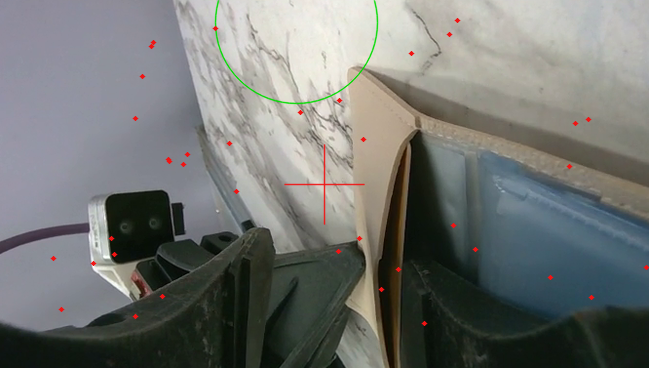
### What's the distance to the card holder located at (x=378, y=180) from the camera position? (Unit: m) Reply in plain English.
Measured from the camera, the card holder located at (x=378, y=180) is 0.145 m away.

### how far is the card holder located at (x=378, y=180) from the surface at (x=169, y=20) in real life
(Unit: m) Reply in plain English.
The distance from the surface at (x=169, y=20) to the card holder located at (x=378, y=180) is 0.440 m.

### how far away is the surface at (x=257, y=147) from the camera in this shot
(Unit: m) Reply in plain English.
From the viewpoint of this photo, the surface at (x=257, y=147) is 0.314 m away.

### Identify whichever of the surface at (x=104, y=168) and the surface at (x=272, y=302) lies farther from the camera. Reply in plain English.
Depth comparison of the surface at (x=104, y=168) and the surface at (x=272, y=302): the farther is the surface at (x=104, y=168).

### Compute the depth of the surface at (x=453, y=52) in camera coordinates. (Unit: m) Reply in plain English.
The surface at (x=453, y=52) has a depth from the camera of 0.102 m.

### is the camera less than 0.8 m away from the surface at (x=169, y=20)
yes

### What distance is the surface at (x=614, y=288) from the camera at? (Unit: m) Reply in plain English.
The surface at (x=614, y=288) lies at roughly 0.074 m from the camera.

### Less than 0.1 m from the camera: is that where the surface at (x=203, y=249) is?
no

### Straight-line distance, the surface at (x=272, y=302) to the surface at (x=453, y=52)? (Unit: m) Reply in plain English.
Taking depth into account, the surface at (x=272, y=302) and the surface at (x=453, y=52) are 0.139 m apart.

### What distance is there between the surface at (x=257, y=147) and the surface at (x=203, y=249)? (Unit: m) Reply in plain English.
A straight line from the surface at (x=257, y=147) to the surface at (x=203, y=249) would be 0.101 m long.

